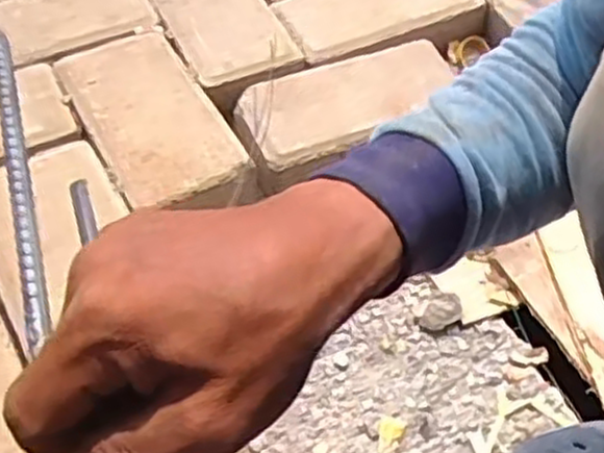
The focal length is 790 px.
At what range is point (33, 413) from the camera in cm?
26.4

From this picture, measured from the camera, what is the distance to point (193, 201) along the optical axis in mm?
672

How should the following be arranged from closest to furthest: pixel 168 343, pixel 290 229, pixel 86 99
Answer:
pixel 168 343, pixel 290 229, pixel 86 99

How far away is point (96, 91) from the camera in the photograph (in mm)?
738

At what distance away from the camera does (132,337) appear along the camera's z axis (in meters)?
0.257

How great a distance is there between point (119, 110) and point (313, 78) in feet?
0.578

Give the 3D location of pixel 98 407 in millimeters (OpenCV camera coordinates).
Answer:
(-63, 57, 272)

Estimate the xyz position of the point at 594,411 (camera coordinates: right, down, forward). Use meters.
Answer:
(0.229, 0.144, 0.610)

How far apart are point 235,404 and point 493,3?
0.660 m

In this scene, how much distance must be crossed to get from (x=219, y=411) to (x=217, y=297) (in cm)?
3.5

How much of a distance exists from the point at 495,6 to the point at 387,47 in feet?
0.441

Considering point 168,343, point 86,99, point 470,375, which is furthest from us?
point 86,99

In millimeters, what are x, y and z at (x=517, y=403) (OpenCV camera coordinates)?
(167, 136, 608)

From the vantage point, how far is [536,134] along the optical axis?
345mm

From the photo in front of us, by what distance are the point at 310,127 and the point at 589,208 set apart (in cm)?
44.2

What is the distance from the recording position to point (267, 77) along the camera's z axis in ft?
2.458

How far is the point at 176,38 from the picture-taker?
78.3 cm

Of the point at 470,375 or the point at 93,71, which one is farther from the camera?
the point at 93,71

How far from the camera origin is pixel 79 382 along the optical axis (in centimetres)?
26.0

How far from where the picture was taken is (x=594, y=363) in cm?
61.3

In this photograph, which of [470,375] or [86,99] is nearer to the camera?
[470,375]

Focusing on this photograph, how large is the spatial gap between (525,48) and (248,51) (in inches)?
17.15

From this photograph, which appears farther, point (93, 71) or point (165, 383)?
point (93, 71)
